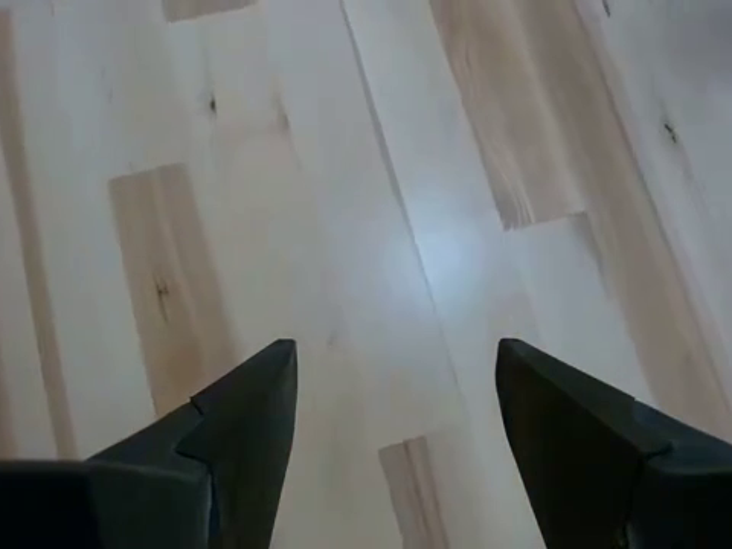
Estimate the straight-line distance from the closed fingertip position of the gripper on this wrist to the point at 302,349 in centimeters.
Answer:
12.0

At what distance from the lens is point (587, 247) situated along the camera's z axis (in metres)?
0.242

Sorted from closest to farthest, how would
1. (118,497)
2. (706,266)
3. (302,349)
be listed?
(118,497)
(302,349)
(706,266)

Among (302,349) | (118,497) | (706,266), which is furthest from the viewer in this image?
(706,266)

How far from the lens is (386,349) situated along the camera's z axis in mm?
226

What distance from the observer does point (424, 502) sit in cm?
21.6

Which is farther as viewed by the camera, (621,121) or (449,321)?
(621,121)

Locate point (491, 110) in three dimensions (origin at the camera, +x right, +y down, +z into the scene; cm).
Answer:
(6.3, -8.3, 25.1)

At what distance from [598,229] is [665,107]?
79 millimetres

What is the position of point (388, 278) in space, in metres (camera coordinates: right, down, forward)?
(0.010, 0.002, 0.231)

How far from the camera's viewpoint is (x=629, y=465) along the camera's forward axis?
6.2 centimetres

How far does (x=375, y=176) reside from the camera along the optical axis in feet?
0.785

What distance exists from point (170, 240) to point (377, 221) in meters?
0.097

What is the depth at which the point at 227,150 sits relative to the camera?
235 millimetres

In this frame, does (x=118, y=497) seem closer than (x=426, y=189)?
Yes

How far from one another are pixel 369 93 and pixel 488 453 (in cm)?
18.1

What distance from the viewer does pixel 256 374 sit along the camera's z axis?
0.085m

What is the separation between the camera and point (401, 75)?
9.83 inches

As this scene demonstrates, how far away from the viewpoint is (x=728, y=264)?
247 mm

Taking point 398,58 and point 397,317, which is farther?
point 398,58

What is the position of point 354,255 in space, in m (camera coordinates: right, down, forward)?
(-0.005, -0.009, 0.232)

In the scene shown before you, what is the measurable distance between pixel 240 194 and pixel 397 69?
4.01 inches

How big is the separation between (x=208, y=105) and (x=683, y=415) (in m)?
0.271

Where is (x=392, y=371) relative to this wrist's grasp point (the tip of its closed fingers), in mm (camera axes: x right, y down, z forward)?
(4, 25, 115)

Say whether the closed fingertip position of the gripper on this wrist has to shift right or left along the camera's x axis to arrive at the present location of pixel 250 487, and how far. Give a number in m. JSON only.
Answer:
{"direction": "left", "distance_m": 0.025}

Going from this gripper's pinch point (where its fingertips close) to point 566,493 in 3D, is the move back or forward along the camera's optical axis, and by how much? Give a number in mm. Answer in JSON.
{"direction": "back", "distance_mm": 32}

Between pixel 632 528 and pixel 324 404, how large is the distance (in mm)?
167
